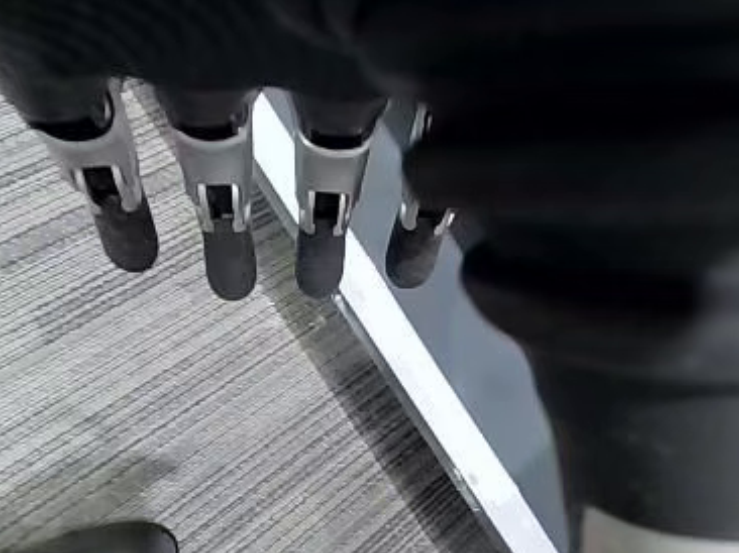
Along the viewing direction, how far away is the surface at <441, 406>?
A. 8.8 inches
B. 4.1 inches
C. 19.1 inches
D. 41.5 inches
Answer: C
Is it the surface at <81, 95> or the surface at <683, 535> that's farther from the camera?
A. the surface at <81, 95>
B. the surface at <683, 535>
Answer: A
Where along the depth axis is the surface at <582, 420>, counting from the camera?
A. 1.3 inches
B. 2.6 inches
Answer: B
